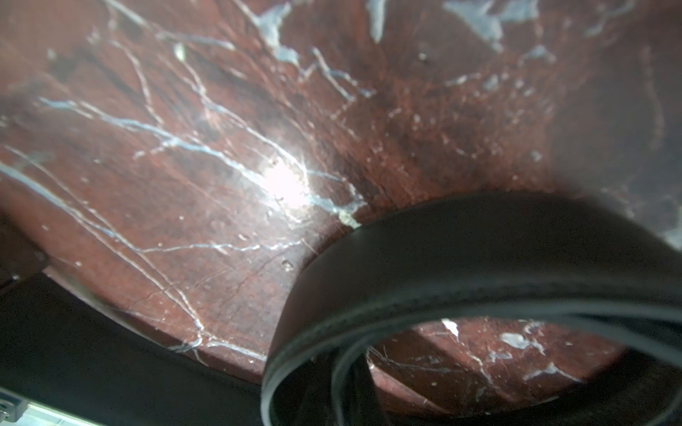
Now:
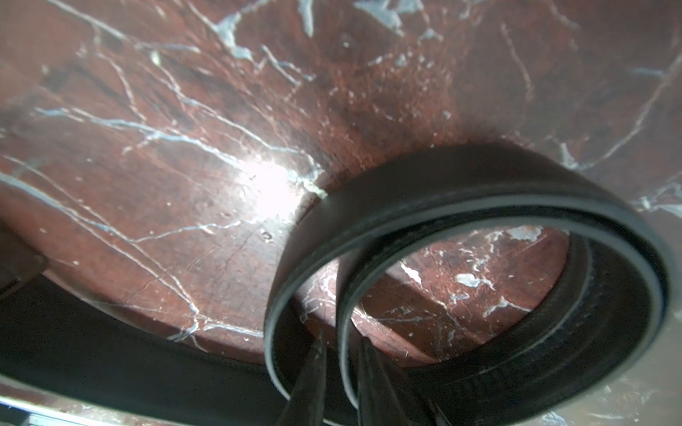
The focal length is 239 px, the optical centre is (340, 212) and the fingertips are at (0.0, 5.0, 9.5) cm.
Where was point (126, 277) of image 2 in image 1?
[130, 284]
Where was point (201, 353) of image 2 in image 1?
[202, 367]
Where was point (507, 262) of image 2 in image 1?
[568, 329]
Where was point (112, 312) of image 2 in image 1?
[113, 315]
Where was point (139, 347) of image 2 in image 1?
[137, 356]
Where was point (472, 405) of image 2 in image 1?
out of view
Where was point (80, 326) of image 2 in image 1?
[76, 330]
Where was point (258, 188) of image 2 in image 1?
[285, 213]
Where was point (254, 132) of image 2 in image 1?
[288, 150]
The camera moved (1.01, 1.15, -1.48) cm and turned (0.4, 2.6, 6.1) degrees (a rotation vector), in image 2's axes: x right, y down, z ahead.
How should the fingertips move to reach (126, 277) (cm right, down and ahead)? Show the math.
Match in image 1: (130, 284)
Lens distortion: small
With the camera's turn undone = (130, 284) rotated by (-0.4, -2.6, -6.1) degrees = (119, 312)
Disparity in y = 312 - 277 = 35 px
Pixels from centre = 312 - 212 = 100 px
Depth = (focal length · move down - pixels from centre · move ahead) / disparity = (239 · 1.15 - 100 · (-1.48)) / 35 = (274.85 - (-148)) / 35 = 422.85 / 35 = 12.1 cm
Right of the camera ≈ -10.9 cm
Down from the camera ≈ 3.1 cm
Offset = (right, down, depth) - fingertips = (-10.9, 3.1, 12.1) - (0.0, 5.0, 9.5) = (-10.9, -1.9, 2.6) cm
Would the fingertips close on that exact spot? no
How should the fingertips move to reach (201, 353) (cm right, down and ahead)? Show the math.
Match in image 1: (202, 367)
Lens distortion: small
With the camera's turn undone = (202, 367) rotated by (-0.4, -2.6, -6.1) degrees = (205, 388)
Disparity in y = 388 - 353 = 35 px
Pixels from centre = 388 - 212 = 176 px
Depth = (focal length · move down - pixels from centre · move ahead) / disparity = (239 · 1.15 - 176 · (-1.48)) / 35 = (274.85 - (-260.48)) / 35 = 535.33 / 35 = 15.3 cm
Right of the camera ≈ -8.9 cm
Down from the camera ≈ 8.5 cm
Offset = (right, down, depth) - fingertips = (-8.9, 8.5, 15.3) - (0.0, 5.0, 9.5) = (-8.9, 3.5, 5.8) cm
Would the fingertips close on that exact spot? no
